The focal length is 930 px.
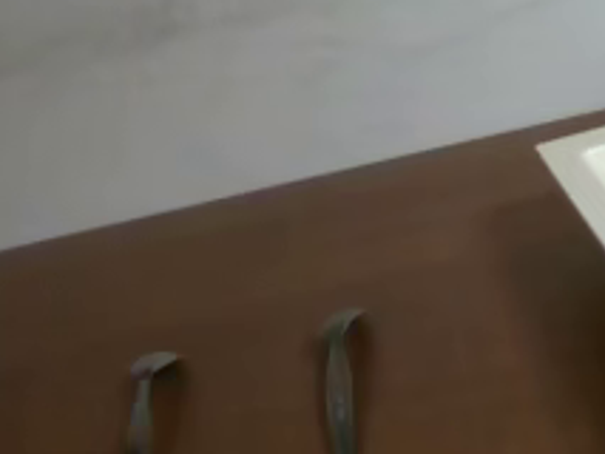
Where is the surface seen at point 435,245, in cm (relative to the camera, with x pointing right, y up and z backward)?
(7.5, -1.0, -50.6)

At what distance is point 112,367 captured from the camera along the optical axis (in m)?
0.497

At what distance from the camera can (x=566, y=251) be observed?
1.511 feet

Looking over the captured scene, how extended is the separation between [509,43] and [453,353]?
0.265 meters

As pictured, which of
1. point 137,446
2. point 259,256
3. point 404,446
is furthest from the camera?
point 259,256

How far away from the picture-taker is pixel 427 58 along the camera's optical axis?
0.608 meters

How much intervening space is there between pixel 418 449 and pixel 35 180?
0.402 m

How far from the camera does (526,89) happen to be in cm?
60.9

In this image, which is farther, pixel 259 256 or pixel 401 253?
pixel 259 256

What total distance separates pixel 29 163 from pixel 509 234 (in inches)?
13.66

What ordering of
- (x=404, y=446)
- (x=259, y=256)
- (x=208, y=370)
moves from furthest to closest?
(x=259, y=256) → (x=208, y=370) → (x=404, y=446)

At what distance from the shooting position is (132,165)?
2.177ft

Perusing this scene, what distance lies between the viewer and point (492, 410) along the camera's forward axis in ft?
1.216

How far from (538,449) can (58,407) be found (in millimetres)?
250

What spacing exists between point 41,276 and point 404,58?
0.906ft

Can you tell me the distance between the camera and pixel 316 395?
41.9 cm

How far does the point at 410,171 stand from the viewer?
0.606m

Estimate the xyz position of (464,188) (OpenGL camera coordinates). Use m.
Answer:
(0.100, 0.023, -0.556)

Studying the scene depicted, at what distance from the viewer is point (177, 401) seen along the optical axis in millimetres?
450

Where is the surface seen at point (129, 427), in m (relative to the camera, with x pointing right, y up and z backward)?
(-0.078, -0.093, -0.441)

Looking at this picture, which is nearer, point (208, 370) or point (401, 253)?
point (208, 370)

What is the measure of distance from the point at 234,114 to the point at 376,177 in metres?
0.106

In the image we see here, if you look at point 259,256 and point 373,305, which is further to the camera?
point 259,256
